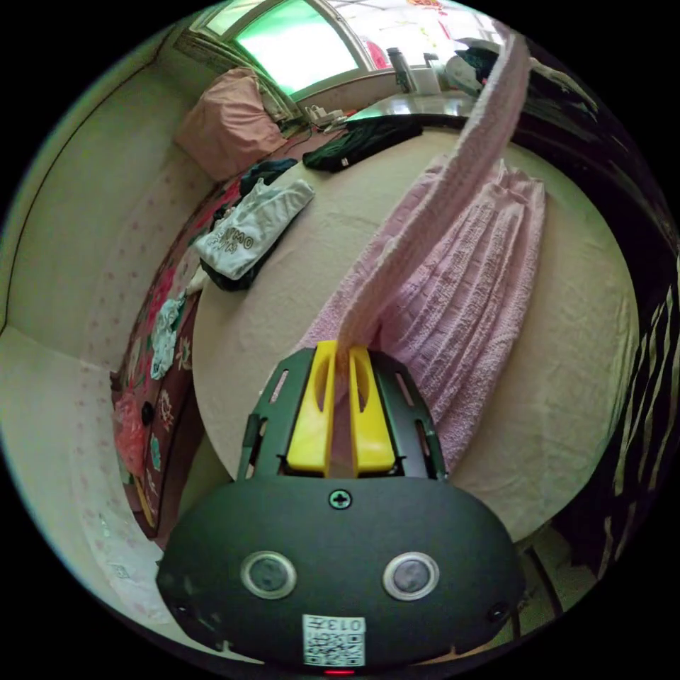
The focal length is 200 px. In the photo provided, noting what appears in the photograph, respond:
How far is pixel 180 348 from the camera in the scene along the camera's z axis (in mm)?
561

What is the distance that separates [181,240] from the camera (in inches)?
47.58

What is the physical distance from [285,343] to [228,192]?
1.507m

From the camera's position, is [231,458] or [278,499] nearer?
[278,499]

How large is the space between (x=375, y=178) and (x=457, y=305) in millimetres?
328

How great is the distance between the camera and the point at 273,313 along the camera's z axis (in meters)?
0.319

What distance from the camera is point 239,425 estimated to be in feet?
0.956

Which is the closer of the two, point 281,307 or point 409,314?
point 409,314

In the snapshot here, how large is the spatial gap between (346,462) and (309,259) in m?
0.310

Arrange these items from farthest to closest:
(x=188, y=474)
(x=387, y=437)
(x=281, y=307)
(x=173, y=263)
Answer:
1. (x=173, y=263)
2. (x=188, y=474)
3. (x=281, y=307)
4. (x=387, y=437)

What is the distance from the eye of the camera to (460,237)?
8.14 inches

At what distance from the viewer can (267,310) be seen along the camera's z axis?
1.074 feet

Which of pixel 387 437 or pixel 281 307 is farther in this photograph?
pixel 281 307

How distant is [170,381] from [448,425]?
83.1cm

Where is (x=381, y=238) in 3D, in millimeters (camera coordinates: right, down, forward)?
(57, -160, 269)

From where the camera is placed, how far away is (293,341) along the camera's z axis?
11.21 inches

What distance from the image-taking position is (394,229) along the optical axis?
26.3cm

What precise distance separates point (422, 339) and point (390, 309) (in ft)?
0.148

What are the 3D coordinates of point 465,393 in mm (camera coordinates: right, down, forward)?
(121, 47, 172)

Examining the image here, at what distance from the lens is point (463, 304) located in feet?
0.619

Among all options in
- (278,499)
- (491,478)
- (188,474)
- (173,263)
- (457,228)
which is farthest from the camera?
(173,263)

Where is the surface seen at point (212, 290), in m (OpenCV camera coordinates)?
(-0.349, -0.148, 0.452)

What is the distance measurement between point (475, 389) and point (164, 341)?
1003 millimetres
